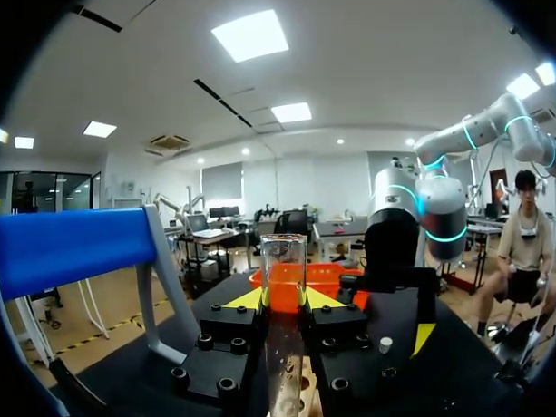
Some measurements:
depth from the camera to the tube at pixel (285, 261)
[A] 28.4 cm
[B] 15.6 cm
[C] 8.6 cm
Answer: [C] 8.6 cm
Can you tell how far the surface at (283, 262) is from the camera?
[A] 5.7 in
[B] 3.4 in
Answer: [B] 3.4 in
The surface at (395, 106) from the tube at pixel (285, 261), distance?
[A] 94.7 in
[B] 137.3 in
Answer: [B] 137.3 in
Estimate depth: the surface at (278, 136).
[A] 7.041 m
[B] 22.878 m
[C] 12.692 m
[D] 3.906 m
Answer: [D] 3.906 m
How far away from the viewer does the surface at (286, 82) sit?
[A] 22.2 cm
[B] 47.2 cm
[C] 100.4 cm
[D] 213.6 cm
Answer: [D] 213.6 cm
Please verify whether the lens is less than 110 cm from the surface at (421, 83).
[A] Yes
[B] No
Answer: [B] No
